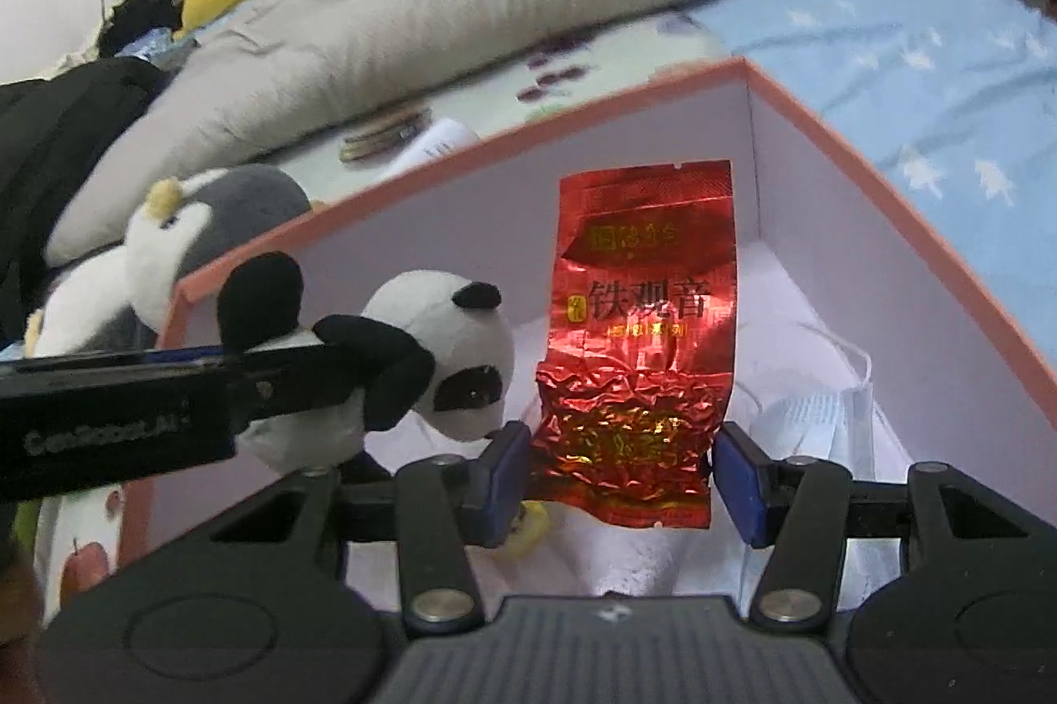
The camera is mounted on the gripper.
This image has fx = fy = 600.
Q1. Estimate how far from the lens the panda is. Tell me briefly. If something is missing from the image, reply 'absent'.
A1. Maybe 186 mm.

